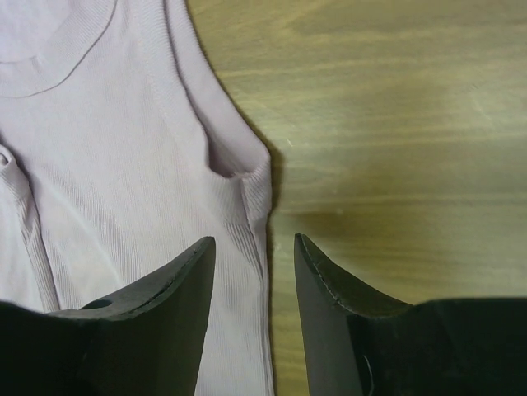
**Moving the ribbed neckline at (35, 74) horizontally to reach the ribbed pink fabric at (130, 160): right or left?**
right

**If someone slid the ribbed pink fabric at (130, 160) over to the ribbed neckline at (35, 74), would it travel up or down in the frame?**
up

